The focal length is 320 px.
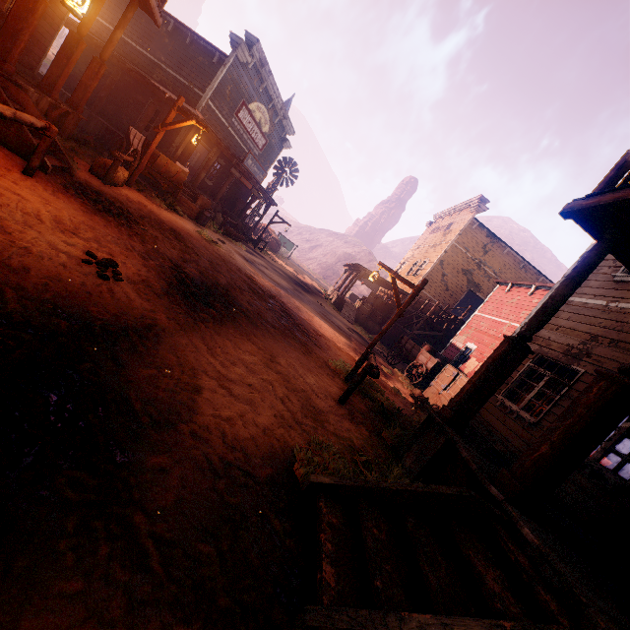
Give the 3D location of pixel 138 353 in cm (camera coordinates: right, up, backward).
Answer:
(-170, -37, -304)

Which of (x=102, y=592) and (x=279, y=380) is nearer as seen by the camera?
(x=102, y=592)

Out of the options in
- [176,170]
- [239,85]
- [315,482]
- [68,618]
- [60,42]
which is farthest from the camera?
[60,42]

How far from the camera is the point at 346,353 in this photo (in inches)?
410

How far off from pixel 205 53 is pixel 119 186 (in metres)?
11.2

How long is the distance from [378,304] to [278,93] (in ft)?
50.9

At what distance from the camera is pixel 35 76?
11.5 metres

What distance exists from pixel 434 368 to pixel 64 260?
1380 centimetres

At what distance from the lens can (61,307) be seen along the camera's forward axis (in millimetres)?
2891

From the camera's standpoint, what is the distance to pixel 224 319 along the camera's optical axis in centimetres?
554

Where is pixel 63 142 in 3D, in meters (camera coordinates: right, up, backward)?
(-7.29, 5.01, -9.13)

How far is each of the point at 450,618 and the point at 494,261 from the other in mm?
25045

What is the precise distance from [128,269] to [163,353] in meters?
2.07

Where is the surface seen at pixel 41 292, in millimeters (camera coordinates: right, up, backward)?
(-2508, 203, -2893)

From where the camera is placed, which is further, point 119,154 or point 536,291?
point 536,291

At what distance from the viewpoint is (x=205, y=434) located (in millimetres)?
2686

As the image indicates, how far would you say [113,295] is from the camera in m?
3.71

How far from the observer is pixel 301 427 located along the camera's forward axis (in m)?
3.96

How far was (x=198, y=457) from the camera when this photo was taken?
240cm

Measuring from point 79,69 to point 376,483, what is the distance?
24115mm

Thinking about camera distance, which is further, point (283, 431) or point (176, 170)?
point (176, 170)

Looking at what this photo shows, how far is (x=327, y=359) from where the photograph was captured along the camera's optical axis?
7984 mm

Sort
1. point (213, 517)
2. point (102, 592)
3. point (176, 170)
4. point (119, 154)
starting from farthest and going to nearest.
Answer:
point (176, 170) > point (119, 154) > point (213, 517) > point (102, 592)
